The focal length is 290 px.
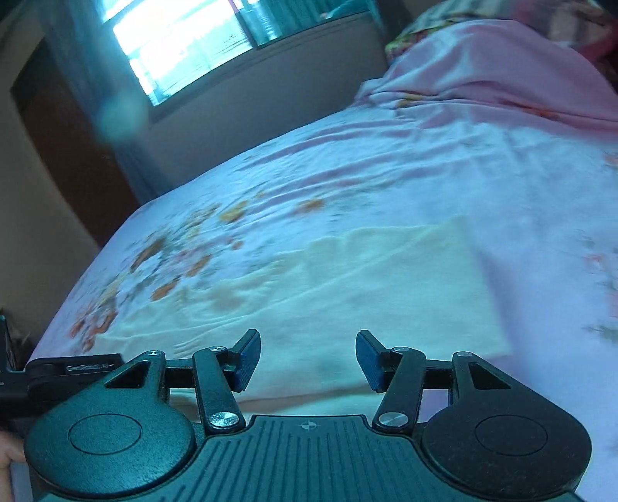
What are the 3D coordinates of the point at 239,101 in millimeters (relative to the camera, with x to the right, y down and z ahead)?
(-431, -1012, 1528)

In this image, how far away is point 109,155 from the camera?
5.462 feet

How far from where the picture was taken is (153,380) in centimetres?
6.8

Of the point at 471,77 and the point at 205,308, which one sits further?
the point at 471,77

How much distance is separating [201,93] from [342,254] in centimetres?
177.0

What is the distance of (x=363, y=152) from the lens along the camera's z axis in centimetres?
50.6

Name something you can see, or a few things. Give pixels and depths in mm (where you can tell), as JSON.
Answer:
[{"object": "window", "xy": [182, 43]}, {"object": "bed sheet", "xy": [425, 170], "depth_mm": 365}, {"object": "sweater", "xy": [367, 286], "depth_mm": 252}, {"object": "pink blanket", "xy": [502, 66], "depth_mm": 346}]

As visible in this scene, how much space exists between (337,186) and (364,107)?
589mm

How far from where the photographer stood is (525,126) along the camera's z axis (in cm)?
34.4

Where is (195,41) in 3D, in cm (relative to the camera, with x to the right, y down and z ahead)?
(-76.0, -150.5, 137.1)

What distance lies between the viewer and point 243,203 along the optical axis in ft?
1.850

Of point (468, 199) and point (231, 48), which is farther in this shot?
point (231, 48)

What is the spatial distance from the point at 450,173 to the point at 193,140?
178.9 cm

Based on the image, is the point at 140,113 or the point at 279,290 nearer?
the point at 279,290

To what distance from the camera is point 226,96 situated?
1507 millimetres

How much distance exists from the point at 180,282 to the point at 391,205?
330 mm

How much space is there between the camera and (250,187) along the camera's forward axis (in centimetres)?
63.2

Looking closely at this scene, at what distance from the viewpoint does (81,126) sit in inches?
58.99
